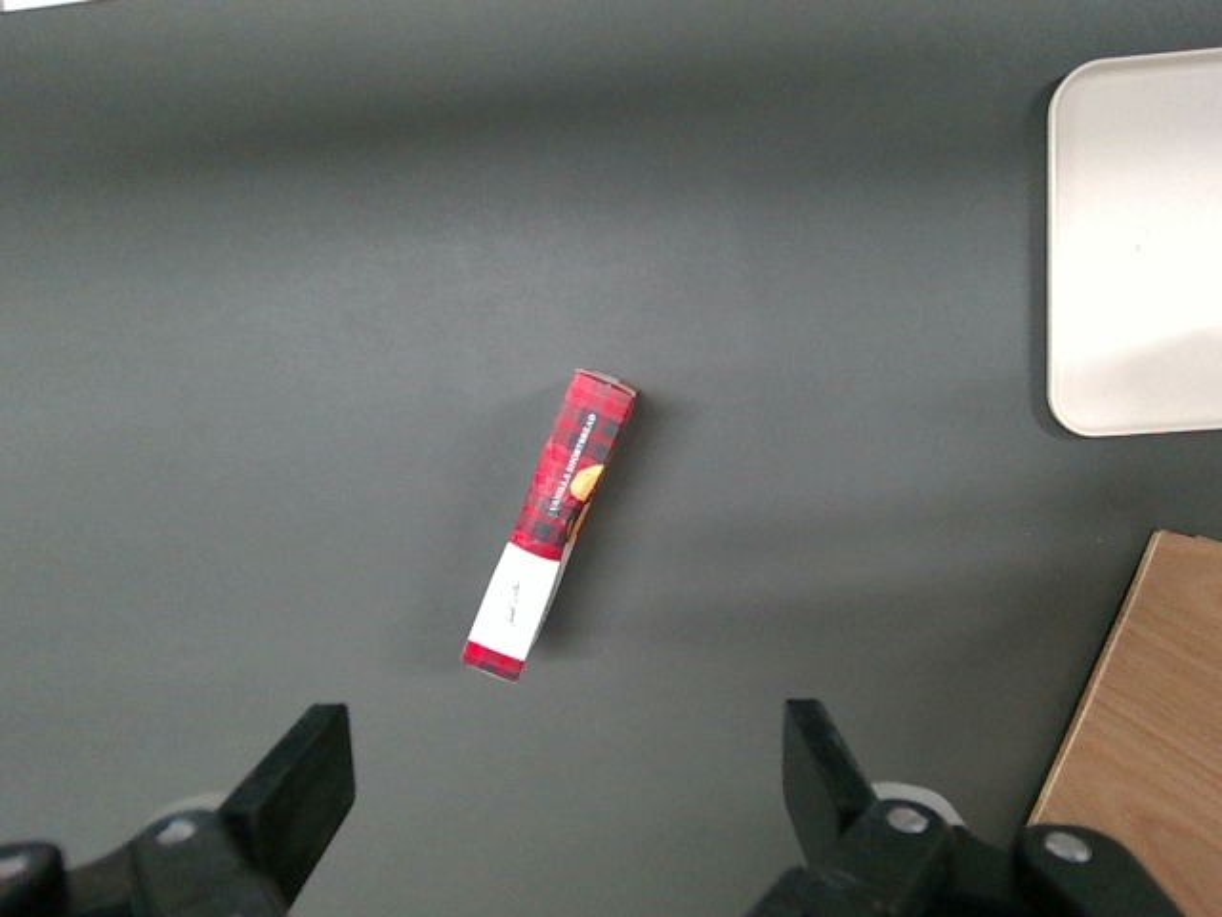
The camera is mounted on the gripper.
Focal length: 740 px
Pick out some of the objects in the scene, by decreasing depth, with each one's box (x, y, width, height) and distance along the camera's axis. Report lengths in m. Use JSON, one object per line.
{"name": "white plastic tray", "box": [1048, 50, 174, 386], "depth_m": 0.524}
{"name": "brown wooden board", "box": [1031, 531, 191, 384], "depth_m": 0.508}
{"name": "red plaid box", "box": [462, 371, 174, 309], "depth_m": 0.474}

